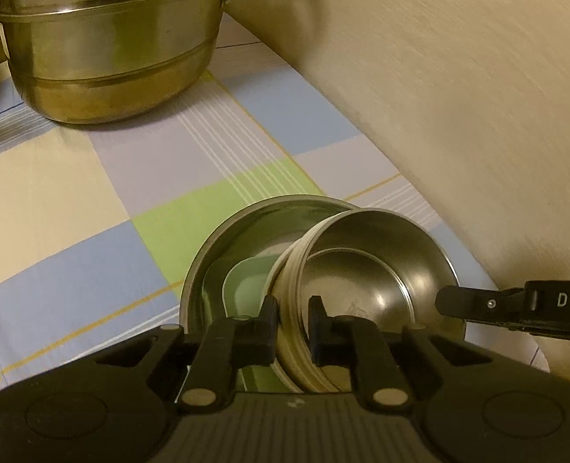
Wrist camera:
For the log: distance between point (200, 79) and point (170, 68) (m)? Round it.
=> roughly 0.10 m
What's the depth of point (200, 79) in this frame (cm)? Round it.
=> The depth is 38 cm.
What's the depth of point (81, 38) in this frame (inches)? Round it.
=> The camera is 8 in from point (81, 38).
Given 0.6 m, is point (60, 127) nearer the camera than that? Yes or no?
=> Yes.
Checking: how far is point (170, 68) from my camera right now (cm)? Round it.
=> It's about 28 cm away.
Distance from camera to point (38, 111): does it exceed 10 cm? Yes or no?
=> Yes.
